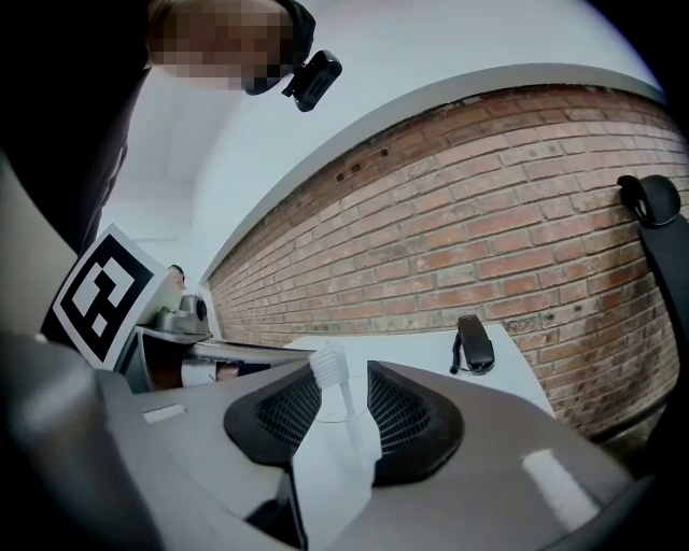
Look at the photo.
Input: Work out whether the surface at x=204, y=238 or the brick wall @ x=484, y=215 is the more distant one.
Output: Farther: the surface at x=204, y=238
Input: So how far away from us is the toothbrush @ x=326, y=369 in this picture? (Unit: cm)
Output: 9.4 centimetres or so.
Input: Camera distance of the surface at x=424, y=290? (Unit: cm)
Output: 45.1 centimetres, roughly.
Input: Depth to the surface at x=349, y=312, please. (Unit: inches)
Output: It's 24.0 inches away.
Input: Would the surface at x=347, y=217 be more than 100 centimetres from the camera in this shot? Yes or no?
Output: No.
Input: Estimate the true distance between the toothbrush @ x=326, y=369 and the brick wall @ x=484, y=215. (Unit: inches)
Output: It comes to 19.9 inches.
